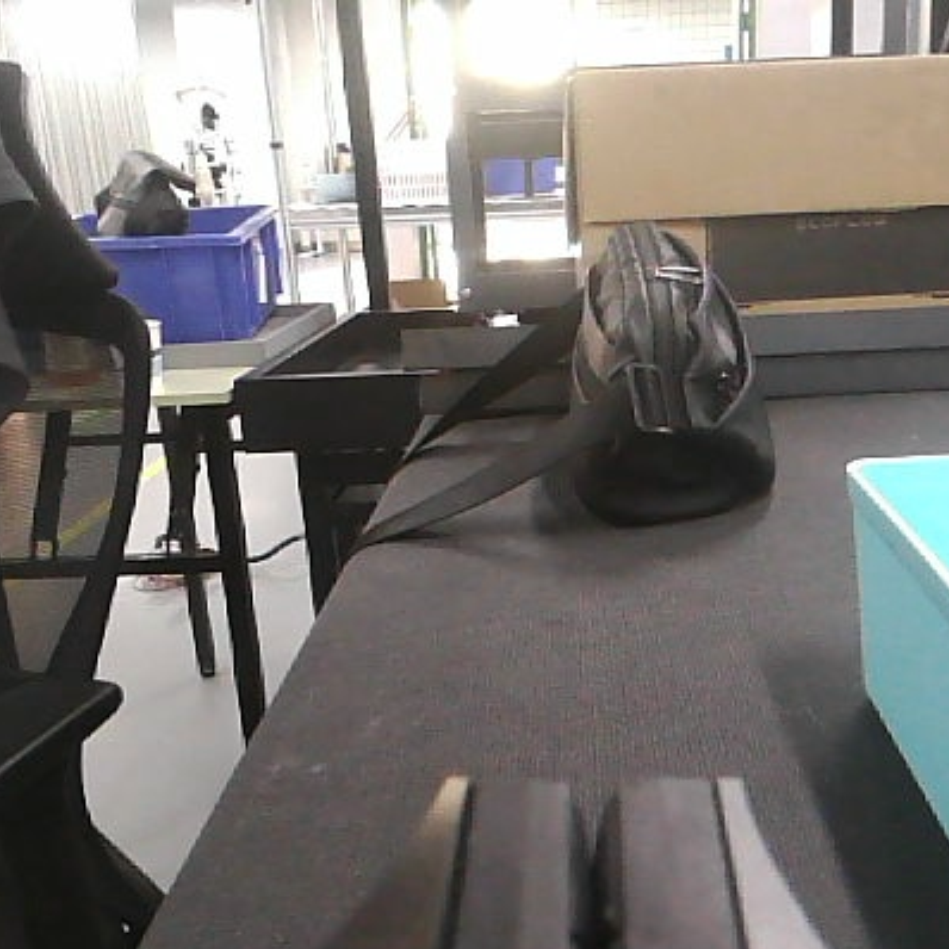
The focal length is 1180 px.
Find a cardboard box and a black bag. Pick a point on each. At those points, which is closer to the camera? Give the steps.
Cardboard box: pixel (878, 180), depth ≈ 108.1 cm
Black bag: pixel (661, 439), depth ≈ 78.0 cm
Comparison: 78.0 < 108.1
Answer: black bag
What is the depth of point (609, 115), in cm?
107.8
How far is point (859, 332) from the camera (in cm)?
108.1
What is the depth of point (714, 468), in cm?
78.8
